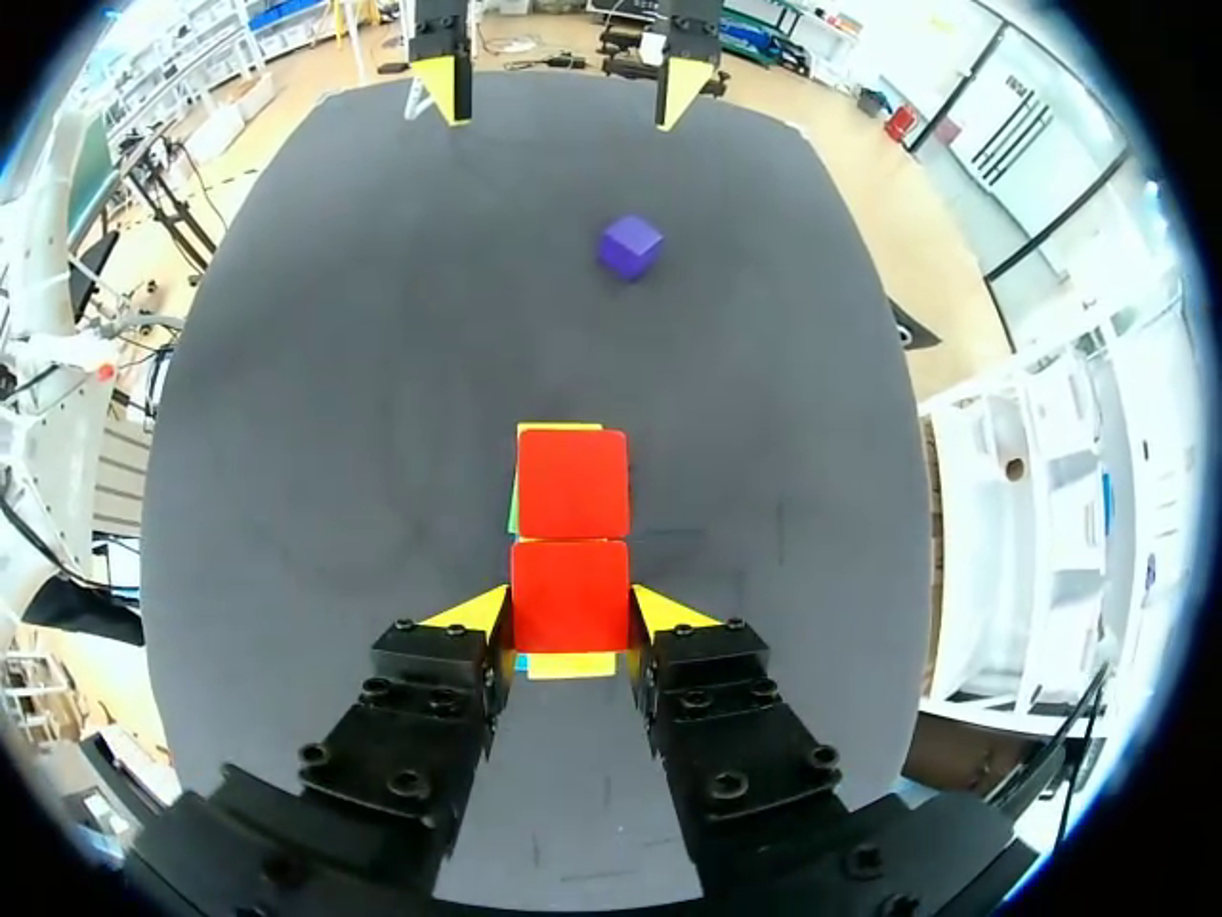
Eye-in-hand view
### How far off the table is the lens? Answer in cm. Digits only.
22.6

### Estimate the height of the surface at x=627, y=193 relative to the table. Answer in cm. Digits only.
0.0

